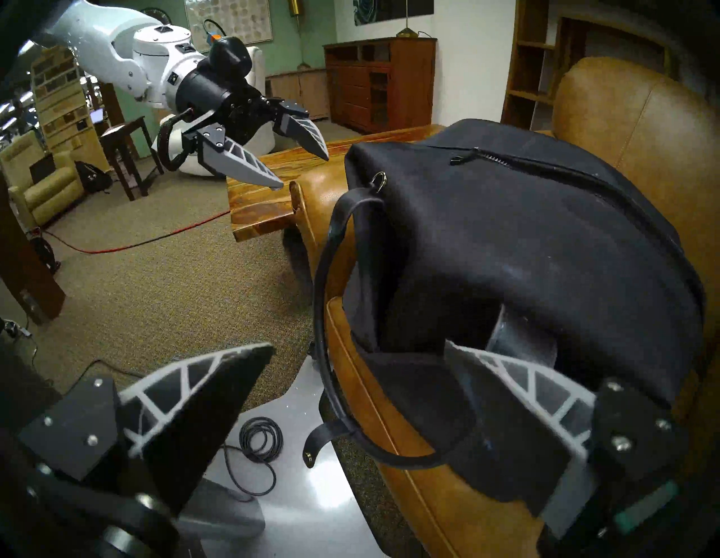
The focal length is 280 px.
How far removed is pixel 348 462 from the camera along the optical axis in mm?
659

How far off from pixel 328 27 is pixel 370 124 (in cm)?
205.9

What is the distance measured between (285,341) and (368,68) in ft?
8.575

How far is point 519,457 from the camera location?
0.064 m

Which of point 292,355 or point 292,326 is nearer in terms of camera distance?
point 292,355

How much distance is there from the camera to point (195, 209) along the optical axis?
6.284 feet

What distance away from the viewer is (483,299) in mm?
167

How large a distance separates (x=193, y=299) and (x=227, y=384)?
135.7 centimetres

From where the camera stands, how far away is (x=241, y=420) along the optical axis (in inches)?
28.35

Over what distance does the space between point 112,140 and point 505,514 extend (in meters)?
3.047

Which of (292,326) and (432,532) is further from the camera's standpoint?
(292,326)

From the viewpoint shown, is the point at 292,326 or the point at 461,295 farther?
the point at 292,326

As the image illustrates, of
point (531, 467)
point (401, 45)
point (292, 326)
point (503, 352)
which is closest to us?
point (531, 467)

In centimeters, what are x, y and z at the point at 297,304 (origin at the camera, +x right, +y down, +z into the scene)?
(-25.3, 13.6, 116.8)

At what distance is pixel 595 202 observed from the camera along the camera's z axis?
0.574 ft

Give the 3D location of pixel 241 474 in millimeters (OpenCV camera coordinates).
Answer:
(-290, 510, 615)

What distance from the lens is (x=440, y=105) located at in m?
2.345

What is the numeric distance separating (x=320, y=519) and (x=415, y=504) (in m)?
0.418

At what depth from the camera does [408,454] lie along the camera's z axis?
1.053ft

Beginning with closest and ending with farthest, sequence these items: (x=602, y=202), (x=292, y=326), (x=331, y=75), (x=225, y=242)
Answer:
(x=602, y=202) < (x=292, y=326) < (x=225, y=242) < (x=331, y=75)

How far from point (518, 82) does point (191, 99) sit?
5.998ft

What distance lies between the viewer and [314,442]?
0.277 metres

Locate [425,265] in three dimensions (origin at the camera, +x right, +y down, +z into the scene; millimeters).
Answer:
(51, -5, 198)
